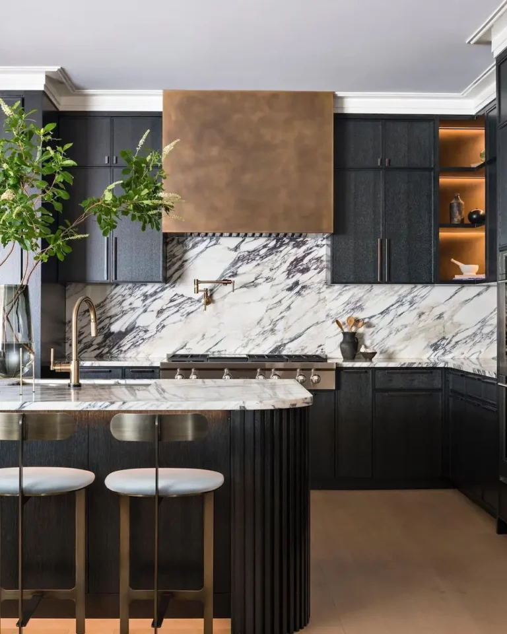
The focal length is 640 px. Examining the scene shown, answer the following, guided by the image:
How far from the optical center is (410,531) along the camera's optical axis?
12.3ft

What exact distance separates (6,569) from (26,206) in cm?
144

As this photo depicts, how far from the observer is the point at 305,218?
4.76 metres

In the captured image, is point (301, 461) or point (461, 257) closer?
point (301, 461)

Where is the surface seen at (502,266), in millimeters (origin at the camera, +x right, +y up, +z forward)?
(1433, 290, 3697)

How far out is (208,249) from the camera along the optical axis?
5.17 metres

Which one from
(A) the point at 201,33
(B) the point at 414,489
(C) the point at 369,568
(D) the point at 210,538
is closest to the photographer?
(D) the point at 210,538

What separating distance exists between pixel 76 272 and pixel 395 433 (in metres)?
2.62

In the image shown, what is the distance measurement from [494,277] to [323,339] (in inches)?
54.5

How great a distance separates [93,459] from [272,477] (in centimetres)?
73

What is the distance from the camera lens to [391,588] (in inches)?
116

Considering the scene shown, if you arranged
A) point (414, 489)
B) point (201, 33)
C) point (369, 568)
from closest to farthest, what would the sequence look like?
1. point (369, 568)
2. point (201, 33)
3. point (414, 489)

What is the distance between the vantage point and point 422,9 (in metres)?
3.49

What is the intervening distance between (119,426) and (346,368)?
2711 mm

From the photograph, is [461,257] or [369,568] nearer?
[369,568]

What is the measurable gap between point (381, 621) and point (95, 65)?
3.70m

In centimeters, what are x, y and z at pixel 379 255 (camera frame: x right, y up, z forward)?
(95, 47, 484)

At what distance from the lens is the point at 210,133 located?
15.5 ft

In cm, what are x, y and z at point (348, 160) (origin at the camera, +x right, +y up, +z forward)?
(72, 119, 487)

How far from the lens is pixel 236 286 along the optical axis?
17.0 feet

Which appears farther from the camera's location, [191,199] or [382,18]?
[191,199]

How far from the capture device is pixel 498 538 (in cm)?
361

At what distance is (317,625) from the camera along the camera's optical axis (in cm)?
258
